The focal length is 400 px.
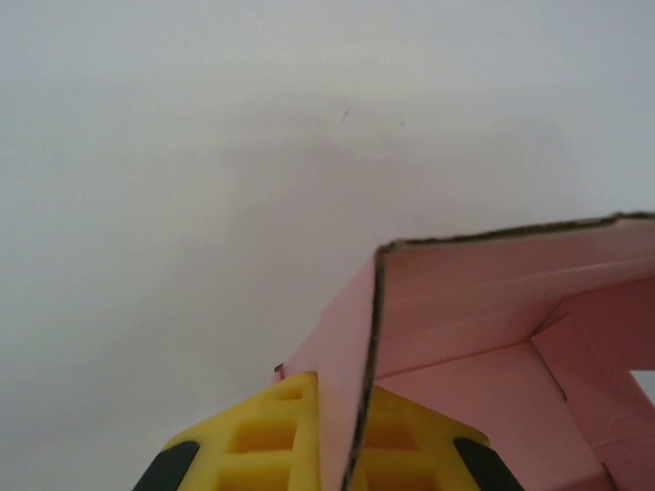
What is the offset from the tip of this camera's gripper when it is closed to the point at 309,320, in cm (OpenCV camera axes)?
(-1.0, 0.6, 12.2)

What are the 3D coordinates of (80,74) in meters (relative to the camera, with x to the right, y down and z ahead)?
(-0.161, -0.113, 0.262)

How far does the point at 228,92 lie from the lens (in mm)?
274

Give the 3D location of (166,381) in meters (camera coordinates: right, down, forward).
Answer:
(-0.076, 0.065, 0.192)

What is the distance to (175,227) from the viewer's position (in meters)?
0.226

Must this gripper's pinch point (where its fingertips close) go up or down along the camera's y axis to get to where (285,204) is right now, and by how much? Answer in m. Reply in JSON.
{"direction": "up", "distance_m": 0.060}

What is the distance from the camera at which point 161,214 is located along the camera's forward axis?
228 mm

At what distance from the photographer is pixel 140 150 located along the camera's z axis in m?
0.244

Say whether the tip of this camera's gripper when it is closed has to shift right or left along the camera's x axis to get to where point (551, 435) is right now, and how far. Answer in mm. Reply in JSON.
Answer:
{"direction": "right", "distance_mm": 113}

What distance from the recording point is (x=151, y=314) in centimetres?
20.4

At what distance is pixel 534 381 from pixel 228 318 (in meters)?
0.165

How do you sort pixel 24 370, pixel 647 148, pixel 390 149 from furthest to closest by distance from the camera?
1. pixel 647 148
2. pixel 390 149
3. pixel 24 370

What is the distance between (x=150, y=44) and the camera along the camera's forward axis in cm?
28.2

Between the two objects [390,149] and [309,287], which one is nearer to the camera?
[309,287]

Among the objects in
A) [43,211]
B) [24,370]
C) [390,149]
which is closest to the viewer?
[24,370]

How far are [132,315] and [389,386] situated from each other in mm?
134

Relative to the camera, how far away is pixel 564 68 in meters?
0.344

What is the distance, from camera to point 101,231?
218mm

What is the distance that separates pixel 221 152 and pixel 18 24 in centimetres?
17.2

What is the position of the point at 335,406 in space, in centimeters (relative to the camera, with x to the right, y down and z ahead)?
(0.2, 3.0, 7.3)

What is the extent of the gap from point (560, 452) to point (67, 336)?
25.0 cm

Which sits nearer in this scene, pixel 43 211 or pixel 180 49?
pixel 43 211

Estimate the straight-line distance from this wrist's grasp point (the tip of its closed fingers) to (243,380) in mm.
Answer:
117

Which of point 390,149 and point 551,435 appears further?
point 390,149

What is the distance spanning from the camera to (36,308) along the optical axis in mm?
196

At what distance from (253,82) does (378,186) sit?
11.7 centimetres

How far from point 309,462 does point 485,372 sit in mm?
179
